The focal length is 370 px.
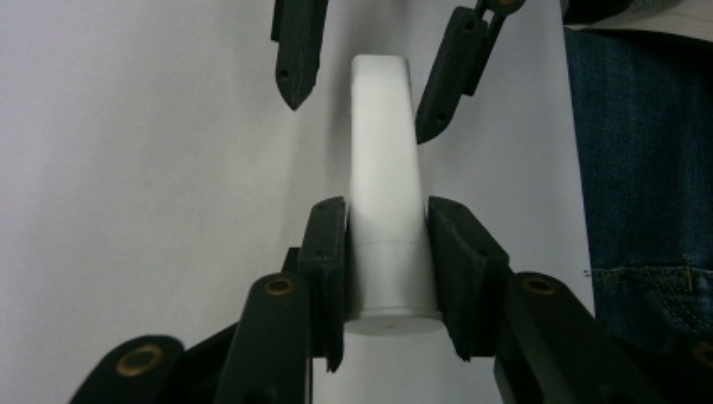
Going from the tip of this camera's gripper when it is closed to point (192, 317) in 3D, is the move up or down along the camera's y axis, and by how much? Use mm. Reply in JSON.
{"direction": "down", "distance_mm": 39}

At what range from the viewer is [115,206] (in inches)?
6.14

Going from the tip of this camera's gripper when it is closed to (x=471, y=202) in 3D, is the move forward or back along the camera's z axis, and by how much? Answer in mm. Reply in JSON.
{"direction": "forward", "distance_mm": 45}

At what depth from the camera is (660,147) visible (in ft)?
0.701

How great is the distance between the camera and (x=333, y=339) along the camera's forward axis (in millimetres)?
71

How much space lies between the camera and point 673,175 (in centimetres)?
20.8

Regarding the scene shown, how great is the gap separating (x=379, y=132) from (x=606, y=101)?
20.3 cm

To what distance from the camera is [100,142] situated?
6.39 inches

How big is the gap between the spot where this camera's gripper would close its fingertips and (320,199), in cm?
5.2

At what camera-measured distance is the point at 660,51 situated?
229mm

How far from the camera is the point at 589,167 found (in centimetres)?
22.1

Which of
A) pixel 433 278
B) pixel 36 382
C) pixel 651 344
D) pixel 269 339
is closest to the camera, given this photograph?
pixel 269 339

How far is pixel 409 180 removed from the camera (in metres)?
0.087

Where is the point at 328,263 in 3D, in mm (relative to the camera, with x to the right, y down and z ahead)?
(-5, 11, 67)

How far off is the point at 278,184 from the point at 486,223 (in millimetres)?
92

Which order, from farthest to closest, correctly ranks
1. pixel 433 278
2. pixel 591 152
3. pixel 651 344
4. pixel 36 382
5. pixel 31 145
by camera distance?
pixel 591 152 → pixel 651 344 → pixel 31 145 → pixel 36 382 → pixel 433 278

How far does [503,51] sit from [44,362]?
0.782 ft

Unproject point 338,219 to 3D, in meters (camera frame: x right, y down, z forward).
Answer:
(-0.004, 0.004, 0.083)

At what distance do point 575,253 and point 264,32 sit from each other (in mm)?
174

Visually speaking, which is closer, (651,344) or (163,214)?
(163,214)

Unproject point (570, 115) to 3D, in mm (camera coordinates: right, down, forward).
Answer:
(100, -40, 168)

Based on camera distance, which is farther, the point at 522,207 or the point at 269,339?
the point at 522,207

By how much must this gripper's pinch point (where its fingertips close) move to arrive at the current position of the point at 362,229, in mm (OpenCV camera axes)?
(-8, -1, -33)

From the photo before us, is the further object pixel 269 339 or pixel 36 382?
pixel 36 382

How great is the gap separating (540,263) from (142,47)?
0.678 feet

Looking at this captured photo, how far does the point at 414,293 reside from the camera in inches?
2.91

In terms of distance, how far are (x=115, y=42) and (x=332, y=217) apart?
163 millimetres
